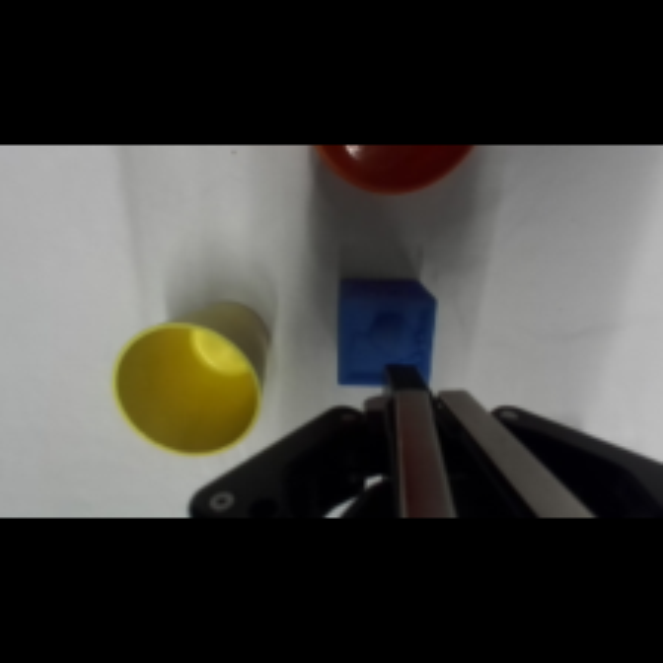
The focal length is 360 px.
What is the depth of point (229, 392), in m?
0.263
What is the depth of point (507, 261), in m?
0.251
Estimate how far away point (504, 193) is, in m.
0.237
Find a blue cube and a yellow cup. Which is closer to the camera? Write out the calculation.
Blue cube: at (389, 330), depth ~ 21.7 cm
Yellow cup: at (190, 386), depth ~ 25.2 cm
Depths: 21.7 < 25.2
Closer: blue cube
